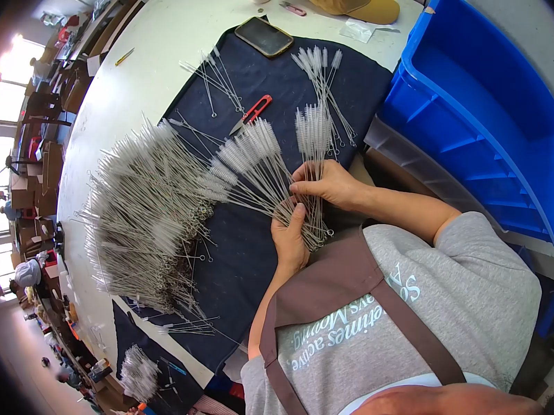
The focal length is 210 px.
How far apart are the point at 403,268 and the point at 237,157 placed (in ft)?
0.92

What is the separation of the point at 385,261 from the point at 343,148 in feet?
0.83

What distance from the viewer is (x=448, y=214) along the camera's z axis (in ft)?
0.86

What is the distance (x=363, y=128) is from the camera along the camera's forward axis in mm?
384

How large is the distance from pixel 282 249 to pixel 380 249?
0.17m

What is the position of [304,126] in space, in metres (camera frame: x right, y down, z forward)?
(0.039, -0.120, 0.296)

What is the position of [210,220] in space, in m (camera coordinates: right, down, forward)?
(-0.151, 0.029, 0.465)

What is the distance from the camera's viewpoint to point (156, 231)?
1.226 feet

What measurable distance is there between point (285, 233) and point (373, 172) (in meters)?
0.77

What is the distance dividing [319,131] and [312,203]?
0.15 m

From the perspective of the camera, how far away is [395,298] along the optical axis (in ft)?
0.58

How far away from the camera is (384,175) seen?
3.020 feet

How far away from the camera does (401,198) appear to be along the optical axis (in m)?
0.29

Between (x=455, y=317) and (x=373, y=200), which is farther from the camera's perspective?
(x=373, y=200)

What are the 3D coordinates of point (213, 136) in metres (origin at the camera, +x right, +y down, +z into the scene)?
(-0.146, -0.159, 0.450)

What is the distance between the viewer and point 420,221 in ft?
0.94

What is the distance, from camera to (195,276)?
484 mm

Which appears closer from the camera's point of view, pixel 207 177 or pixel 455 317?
pixel 455 317

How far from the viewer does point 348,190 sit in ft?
0.97

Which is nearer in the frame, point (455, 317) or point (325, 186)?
point (455, 317)

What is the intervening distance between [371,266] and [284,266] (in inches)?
6.32
